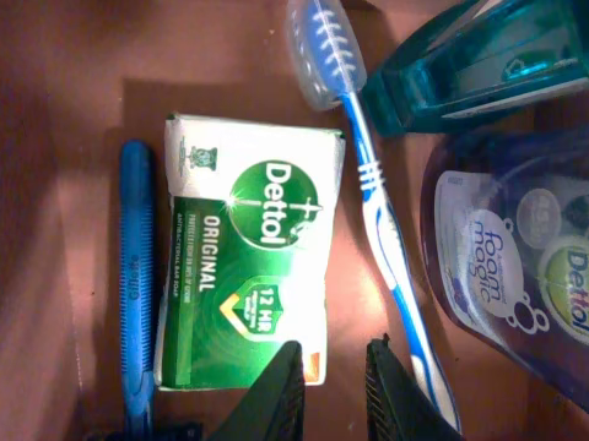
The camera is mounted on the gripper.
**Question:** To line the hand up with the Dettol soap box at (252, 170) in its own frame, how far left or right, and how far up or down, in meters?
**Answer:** Left 0.025 meters and up 0.033 meters

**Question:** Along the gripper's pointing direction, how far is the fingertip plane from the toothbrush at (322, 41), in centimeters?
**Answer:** Around 7.2 centimeters

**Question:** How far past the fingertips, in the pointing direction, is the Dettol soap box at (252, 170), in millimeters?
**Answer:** Around 45 millimeters

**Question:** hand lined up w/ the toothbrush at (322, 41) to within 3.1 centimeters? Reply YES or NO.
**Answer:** NO

